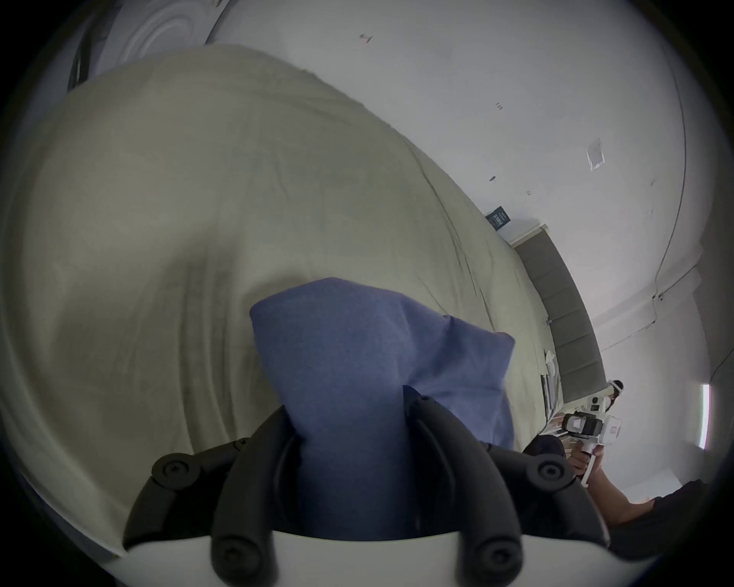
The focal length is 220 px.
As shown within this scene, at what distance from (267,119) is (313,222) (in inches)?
7.60

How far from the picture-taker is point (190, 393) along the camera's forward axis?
7.8 centimetres

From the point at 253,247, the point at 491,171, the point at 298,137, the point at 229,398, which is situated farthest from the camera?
the point at 491,171

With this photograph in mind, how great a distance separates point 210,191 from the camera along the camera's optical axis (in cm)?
12.8

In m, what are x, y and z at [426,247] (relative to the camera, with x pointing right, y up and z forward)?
(0.088, 0.070, 0.310)

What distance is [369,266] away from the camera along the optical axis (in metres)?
0.207

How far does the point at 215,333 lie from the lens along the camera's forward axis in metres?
0.101

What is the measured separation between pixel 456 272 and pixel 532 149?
118.0 cm

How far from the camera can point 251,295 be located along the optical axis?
124 mm

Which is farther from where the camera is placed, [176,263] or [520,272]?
[520,272]

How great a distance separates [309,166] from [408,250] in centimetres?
15.9

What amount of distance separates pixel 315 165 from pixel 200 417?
0.867 ft

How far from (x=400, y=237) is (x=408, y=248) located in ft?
0.057

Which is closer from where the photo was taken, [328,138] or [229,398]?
[229,398]

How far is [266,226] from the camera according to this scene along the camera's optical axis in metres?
0.151

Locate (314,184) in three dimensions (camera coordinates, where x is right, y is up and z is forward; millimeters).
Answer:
(-56, 117, 209)

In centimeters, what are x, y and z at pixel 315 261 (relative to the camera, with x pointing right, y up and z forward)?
(-4.1, 2.6, 16.8)

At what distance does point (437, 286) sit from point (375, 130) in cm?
49.4

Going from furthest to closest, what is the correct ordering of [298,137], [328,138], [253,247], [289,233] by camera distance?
1. [328,138]
2. [298,137]
3. [289,233]
4. [253,247]

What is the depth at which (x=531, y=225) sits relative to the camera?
1.263m

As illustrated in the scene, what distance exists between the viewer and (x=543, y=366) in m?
0.708

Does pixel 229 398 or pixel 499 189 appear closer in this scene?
pixel 229 398

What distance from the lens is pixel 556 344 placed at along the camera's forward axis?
0.919 meters
